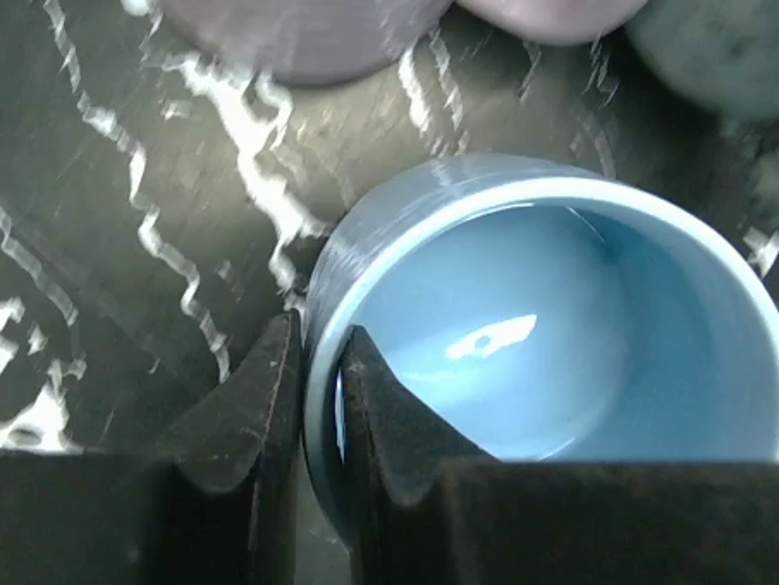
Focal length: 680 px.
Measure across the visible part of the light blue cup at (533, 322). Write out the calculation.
Physical size ≈ 8.3 cm
Edges: (309, 358), (763, 287)
Size in pixels = √((763 − 309)² + (358 − 287)²) = 460 px
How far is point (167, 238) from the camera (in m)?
0.205
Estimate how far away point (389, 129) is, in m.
0.206
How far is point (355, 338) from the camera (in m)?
0.129
